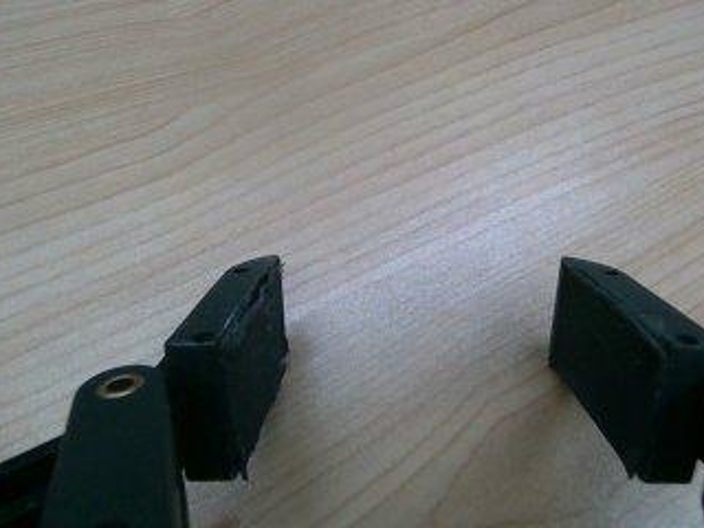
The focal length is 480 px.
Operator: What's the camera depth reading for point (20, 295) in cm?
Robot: 11.8 cm.
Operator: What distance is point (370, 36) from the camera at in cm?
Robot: 16.5 cm.
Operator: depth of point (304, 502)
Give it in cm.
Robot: 9.3 cm.
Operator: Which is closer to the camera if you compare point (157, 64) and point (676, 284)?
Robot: Point (676, 284).
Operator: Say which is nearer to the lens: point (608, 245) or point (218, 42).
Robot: Point (608, 245).
